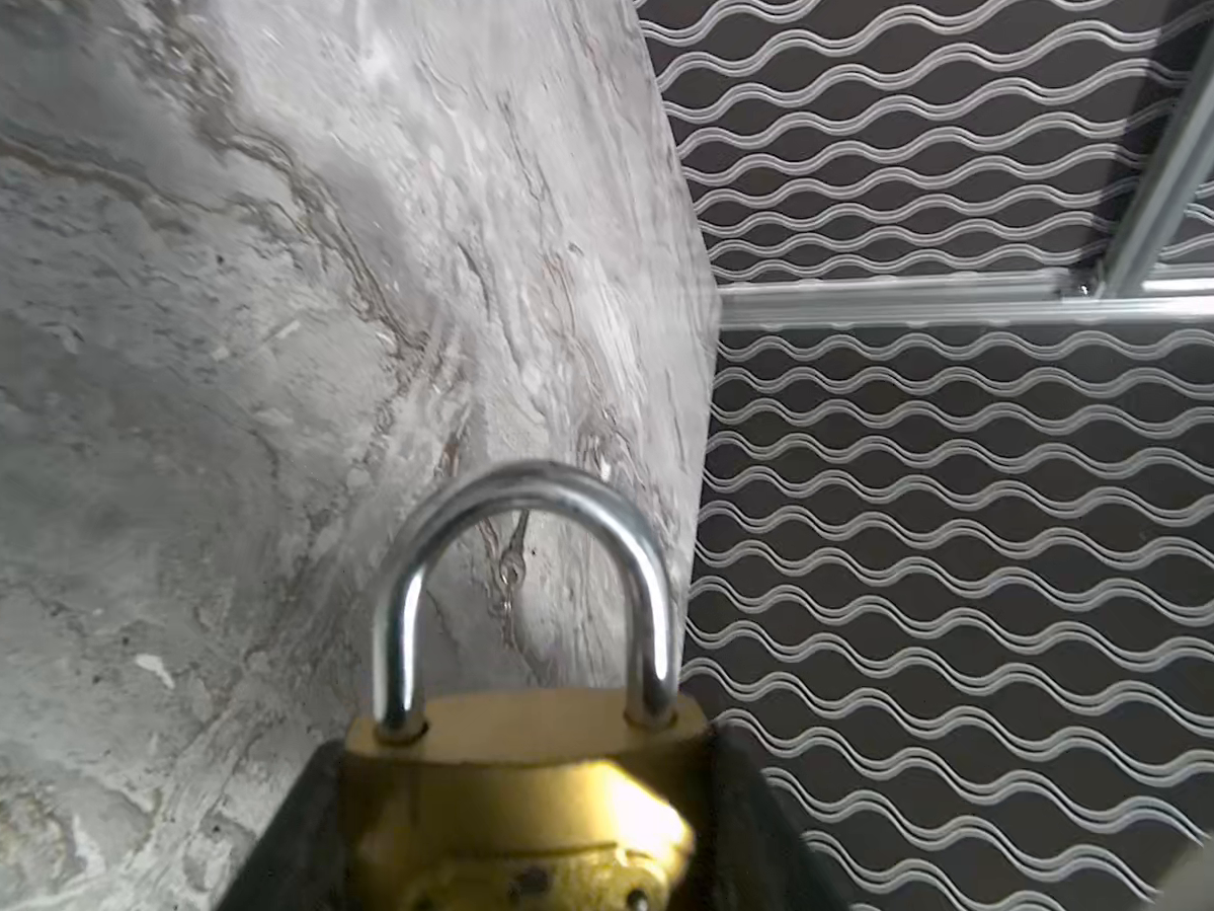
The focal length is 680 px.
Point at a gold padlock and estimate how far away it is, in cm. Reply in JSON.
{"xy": [525, 813], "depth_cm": 7.8}
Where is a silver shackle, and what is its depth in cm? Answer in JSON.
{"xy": [525, 483], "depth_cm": 8.4}
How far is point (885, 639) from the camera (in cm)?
66.7
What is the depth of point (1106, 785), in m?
0.557
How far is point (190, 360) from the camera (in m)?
0.181
